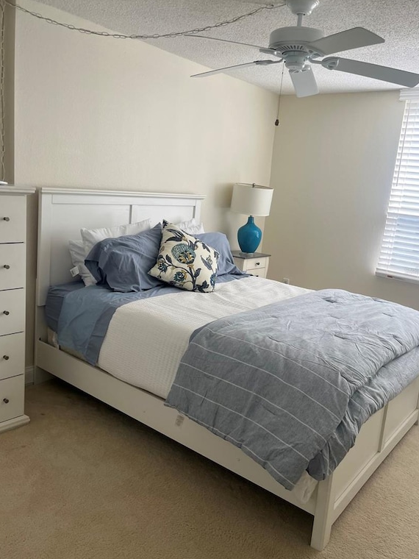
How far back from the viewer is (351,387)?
1.91 metres

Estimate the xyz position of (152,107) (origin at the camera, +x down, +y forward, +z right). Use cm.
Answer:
(-126, 356, -42)

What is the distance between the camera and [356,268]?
4.53m

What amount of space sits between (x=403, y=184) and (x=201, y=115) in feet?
6.01

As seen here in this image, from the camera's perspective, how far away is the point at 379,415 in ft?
7.61

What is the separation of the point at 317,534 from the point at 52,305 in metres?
1.92

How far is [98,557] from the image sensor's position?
1807 millimetres

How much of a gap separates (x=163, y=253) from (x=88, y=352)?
797mm

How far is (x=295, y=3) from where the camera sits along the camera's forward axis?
2.29m

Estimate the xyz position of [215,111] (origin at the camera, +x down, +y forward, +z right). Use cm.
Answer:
(-142, 412, 5)

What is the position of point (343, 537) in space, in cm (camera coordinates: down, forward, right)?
(105, 203, 55)

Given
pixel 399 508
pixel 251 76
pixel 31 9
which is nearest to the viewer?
pixel 399 508

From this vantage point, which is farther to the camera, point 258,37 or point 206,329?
point 258,37

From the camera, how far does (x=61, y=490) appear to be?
2149mm

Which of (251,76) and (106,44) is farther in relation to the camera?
(251,76)

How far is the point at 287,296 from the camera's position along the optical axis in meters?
3.19

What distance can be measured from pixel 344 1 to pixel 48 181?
1907mm

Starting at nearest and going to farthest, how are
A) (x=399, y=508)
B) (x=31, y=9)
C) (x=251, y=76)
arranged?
(x=399, y=508) < (x=31, y=9) < (x=251, y=76)

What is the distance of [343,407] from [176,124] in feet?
8.78

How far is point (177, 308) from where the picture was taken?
265 centimetres

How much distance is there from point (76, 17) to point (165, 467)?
102 inches

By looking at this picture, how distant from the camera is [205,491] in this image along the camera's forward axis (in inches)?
87.8

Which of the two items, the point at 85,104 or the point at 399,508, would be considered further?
the point at 85,104
